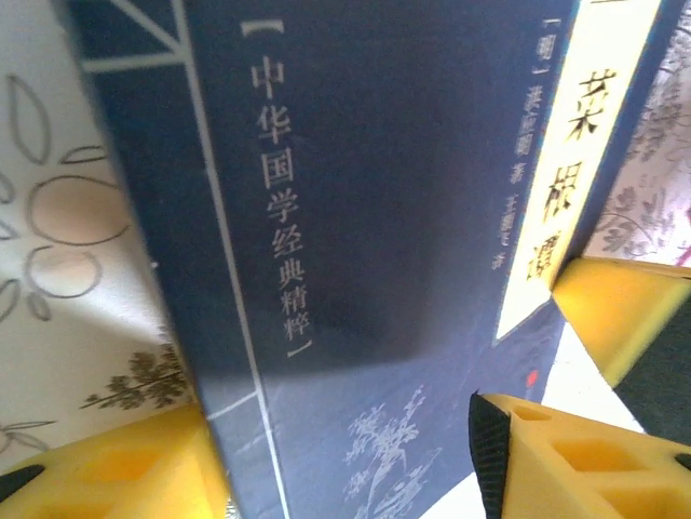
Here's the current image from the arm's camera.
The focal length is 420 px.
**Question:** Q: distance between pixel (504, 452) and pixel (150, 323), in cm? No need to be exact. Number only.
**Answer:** 7

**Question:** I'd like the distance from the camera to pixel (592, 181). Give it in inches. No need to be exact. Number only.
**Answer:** 5

